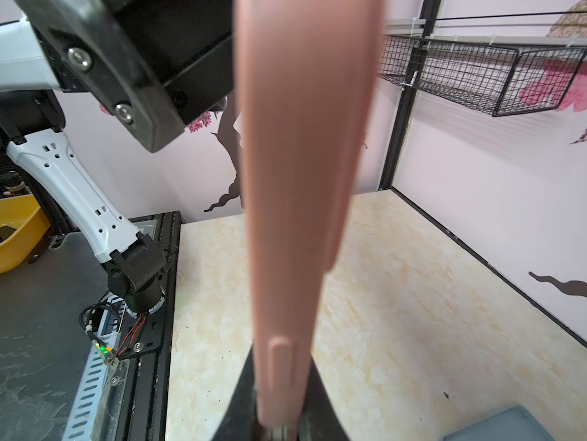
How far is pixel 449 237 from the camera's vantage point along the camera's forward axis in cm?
69.6

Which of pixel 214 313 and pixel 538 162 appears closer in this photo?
pixel 214 313

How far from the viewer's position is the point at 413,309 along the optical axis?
0.516 meters

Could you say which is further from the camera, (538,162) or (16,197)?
(16,197)

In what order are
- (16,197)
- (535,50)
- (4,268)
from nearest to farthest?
(535,50)
(4,268)
(16,197)

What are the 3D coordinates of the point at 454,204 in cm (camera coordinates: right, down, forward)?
(44.5, -4.3, 71.3)

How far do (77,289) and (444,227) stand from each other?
941mm

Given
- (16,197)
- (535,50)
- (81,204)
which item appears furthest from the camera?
(16,197)

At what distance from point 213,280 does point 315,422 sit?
0.527 meters

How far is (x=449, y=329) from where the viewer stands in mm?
486

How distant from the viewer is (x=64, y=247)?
594 millimetres

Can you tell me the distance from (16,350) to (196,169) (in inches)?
19.56

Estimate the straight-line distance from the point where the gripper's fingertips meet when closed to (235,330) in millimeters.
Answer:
405

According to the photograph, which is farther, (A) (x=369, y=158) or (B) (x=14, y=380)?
(A) (x=369, y=158)

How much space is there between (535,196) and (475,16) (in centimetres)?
40.1

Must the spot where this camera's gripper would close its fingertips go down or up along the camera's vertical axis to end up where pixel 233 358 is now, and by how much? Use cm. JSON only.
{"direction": "down", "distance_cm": 17.1}

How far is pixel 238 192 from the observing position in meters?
0.777

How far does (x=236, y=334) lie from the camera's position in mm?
454

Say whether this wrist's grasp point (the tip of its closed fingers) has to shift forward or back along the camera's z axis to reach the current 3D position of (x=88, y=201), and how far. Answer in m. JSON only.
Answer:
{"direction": "forward", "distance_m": 0.249}

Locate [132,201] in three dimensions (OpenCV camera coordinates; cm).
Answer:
(-48.1, -5.5, 70.2)

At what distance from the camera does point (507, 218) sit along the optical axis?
1.971ft

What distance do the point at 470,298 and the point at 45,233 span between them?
1029 millimetres

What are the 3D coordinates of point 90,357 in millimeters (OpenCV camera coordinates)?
(-342, 216, 403)

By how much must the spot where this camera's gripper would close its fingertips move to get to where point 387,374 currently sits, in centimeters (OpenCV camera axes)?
(15.7, 18.5, 32.2)

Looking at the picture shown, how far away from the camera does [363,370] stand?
421mm

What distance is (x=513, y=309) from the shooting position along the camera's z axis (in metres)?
0.529

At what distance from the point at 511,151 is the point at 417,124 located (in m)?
0.276
